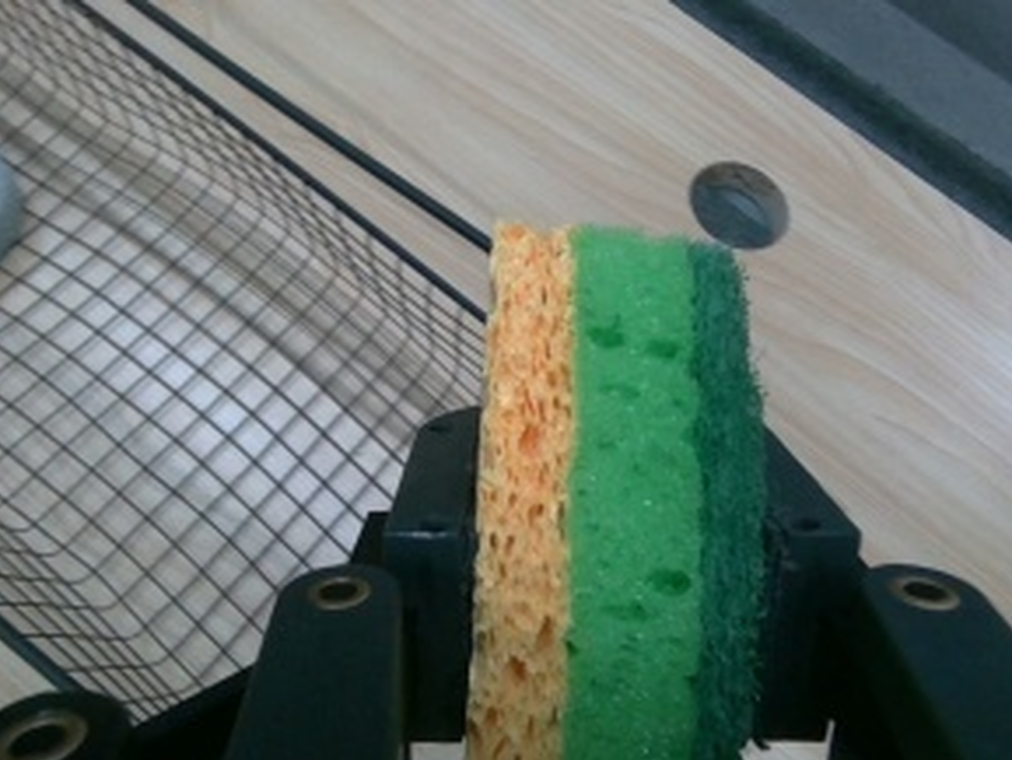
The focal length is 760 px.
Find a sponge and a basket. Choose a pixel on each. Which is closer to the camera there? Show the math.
Sponge: at (621, 432), depth ≈ 7.2 cm
Basket: at (113, 436), depth ≈ 27.1 cm
Compare the depths: 7.2 < 27.1
Answer: sponge
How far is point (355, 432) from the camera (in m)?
0.287
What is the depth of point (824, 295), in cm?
34.8
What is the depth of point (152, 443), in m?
0.273
